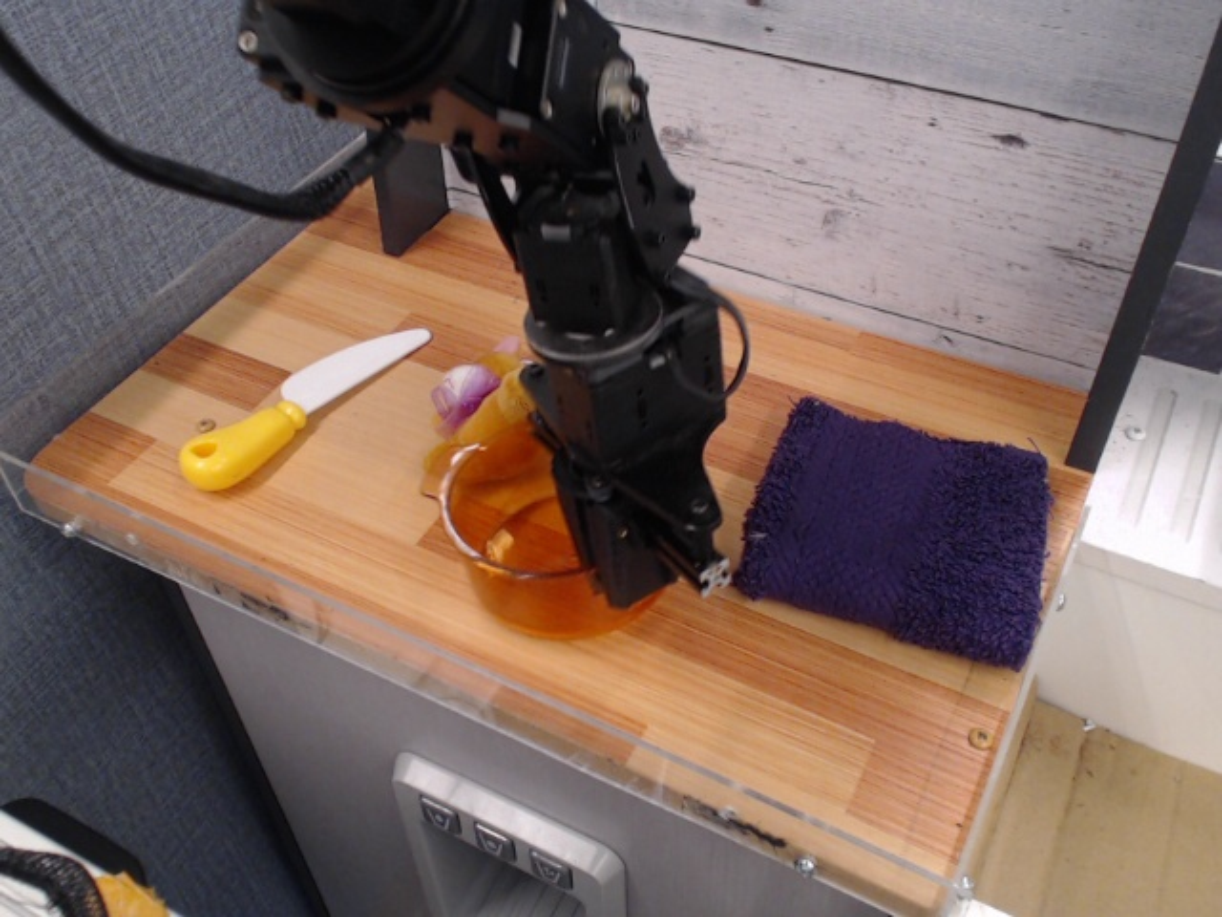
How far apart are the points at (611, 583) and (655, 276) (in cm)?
11.5
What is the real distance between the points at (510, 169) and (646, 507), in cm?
10.8
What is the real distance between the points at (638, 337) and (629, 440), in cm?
3.8
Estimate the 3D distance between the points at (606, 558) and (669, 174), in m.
0.126
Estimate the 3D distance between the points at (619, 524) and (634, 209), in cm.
10.2
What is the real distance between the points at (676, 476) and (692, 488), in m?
0.007
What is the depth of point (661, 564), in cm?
38.8
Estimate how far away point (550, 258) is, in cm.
30.9
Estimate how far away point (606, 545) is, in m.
0.366
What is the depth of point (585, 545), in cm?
38.8
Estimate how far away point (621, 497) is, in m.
0.358
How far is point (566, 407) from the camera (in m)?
0.350
